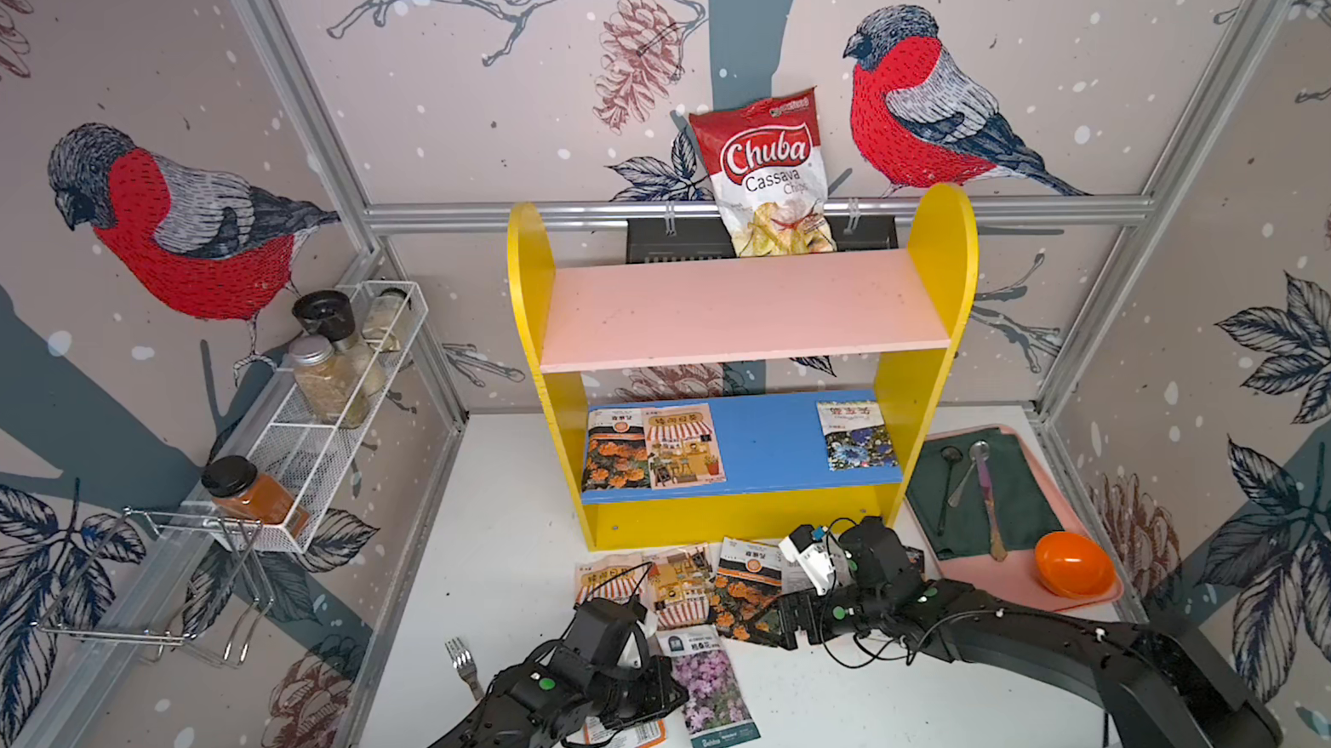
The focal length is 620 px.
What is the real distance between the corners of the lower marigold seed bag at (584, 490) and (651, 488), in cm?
10.1
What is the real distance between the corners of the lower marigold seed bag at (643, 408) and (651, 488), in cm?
16.1
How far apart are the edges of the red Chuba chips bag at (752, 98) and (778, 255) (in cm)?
21.0
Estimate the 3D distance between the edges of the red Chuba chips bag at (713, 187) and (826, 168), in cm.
16.6
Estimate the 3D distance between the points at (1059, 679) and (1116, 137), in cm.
80.3
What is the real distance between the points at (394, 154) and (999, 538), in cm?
110.8
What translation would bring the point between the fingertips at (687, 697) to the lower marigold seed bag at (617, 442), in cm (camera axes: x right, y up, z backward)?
-12.1, 34.2, -17.3
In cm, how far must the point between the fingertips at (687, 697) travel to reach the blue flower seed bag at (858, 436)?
47.6
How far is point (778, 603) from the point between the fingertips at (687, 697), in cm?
18.9
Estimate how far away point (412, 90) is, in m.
0.832
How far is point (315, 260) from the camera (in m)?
0.875
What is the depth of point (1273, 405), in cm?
76.3
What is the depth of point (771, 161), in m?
0.842
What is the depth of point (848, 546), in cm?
71.1
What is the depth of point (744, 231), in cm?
89.4
